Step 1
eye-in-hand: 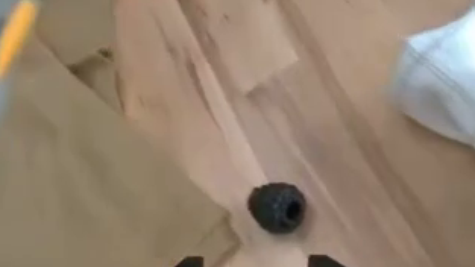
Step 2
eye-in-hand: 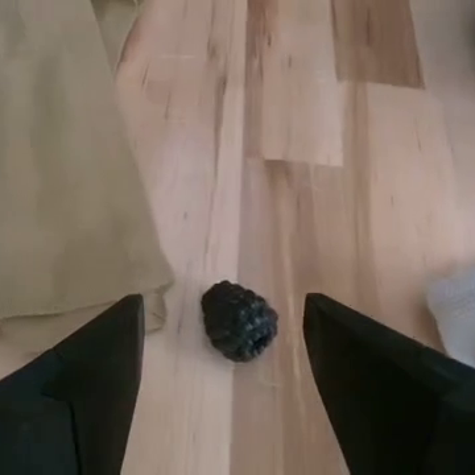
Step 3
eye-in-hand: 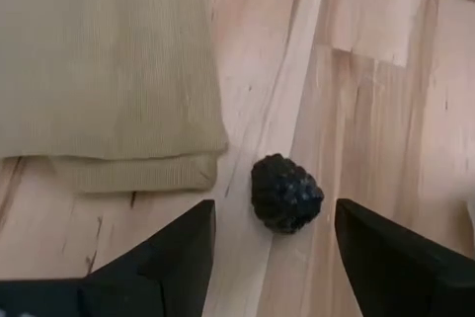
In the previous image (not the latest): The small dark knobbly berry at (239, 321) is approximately 2.7 centimetres in width.
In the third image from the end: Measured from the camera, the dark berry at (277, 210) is 21.0 centimetres away.
